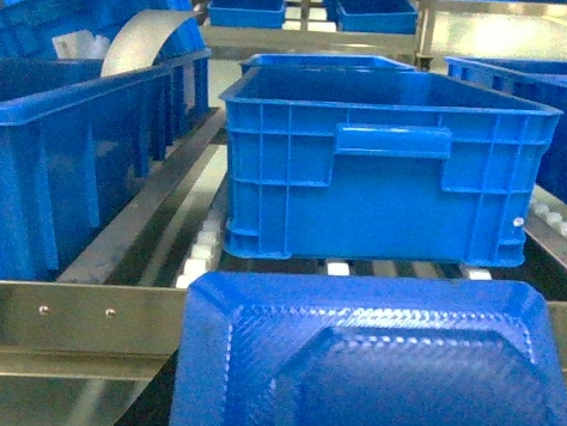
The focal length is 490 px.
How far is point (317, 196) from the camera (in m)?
0.47
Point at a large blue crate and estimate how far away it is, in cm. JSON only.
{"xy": [369, 164], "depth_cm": 45.9}
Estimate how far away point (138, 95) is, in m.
0.66
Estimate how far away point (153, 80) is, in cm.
71.9
